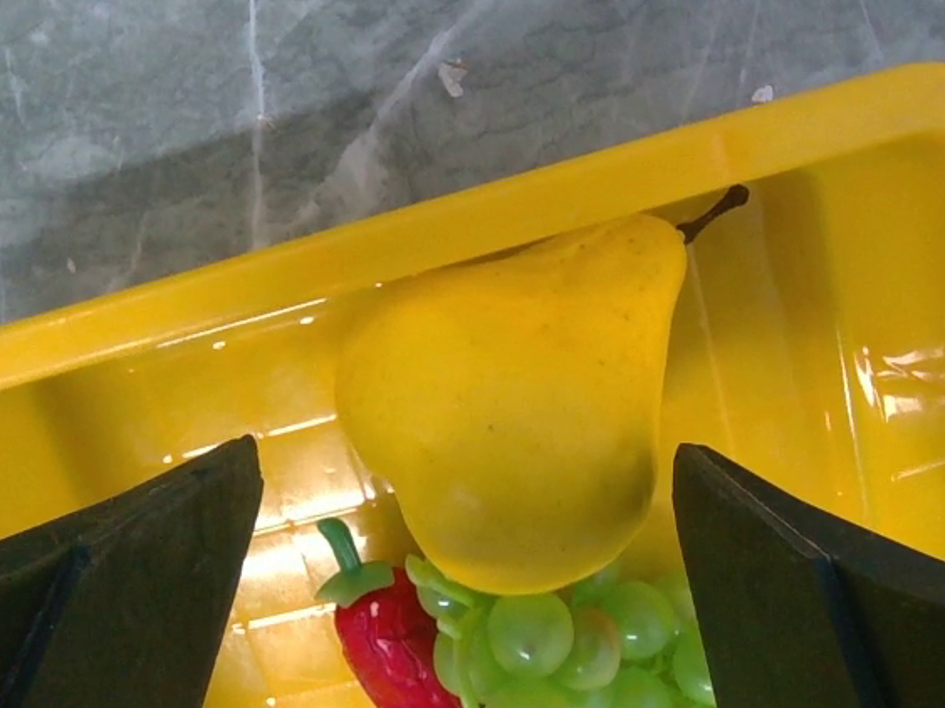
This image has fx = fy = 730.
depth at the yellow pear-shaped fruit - 13.1cm
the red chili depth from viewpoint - 18.8cm
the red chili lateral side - left
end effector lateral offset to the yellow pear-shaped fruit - 0.9cm to the right
